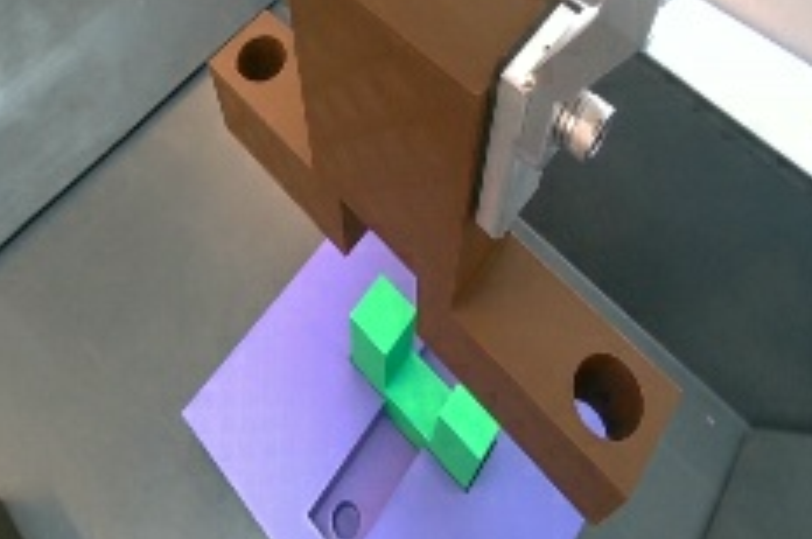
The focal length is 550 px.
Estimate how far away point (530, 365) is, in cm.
15.6
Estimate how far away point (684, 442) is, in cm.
41.6
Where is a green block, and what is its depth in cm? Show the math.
Location: (383, 323)
Edge pixels: (359, 365), (404, 298)
Size in the image = √((404 - 359)² + (365 - 298)²) = 81 px
Real size ≈ 4.9 cm
Distance from the camera = focal length · real size / size in the image = 550 · 4.9 / 81 = 33.3 cm
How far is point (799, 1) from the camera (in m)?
0.060
